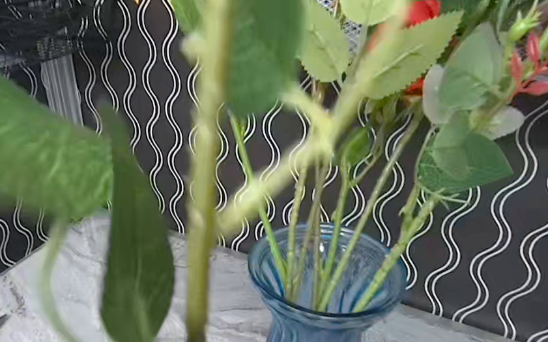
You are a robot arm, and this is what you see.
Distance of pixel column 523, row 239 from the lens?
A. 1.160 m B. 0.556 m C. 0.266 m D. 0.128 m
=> B.
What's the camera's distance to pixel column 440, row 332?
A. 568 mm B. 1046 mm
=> A.
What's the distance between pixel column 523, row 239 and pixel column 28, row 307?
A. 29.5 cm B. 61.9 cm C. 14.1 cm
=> B.
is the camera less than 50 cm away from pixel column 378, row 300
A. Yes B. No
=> A.
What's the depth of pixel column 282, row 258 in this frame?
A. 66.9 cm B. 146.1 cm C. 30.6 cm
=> C.
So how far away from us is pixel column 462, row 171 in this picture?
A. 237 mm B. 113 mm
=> A.
